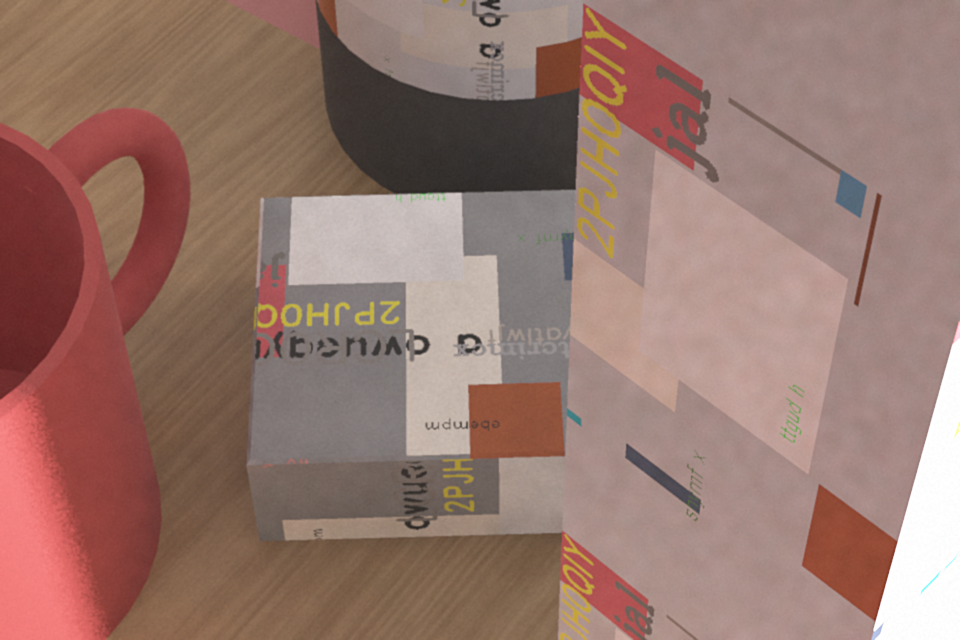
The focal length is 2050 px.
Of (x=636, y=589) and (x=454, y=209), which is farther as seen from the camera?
(x=454, y=209)

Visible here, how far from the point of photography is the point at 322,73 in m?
0.503

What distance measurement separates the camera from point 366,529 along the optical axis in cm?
43.0

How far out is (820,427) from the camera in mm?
238

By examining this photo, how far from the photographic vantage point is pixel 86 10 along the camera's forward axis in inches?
21.09

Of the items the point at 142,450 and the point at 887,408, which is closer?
the point at 887,408

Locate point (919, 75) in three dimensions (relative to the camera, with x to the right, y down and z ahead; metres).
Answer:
(0.041, -0.023, 0.191)

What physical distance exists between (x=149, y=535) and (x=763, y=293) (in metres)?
0.223

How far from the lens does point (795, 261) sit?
222 mm

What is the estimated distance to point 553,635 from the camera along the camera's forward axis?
1.373 ft

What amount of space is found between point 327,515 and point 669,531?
0.514 feet

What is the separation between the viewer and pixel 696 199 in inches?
9.02

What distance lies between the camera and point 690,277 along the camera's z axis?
0.785 feet

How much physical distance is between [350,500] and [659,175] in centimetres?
20.3

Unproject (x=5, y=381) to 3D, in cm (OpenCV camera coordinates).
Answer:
(-10.5, 1.4, 45.5)

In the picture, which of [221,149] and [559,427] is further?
[221,149]

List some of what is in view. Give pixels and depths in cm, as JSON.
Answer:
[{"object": "mug", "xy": [85, 384], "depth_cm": 37.0}]

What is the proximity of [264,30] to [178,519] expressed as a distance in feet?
0.493
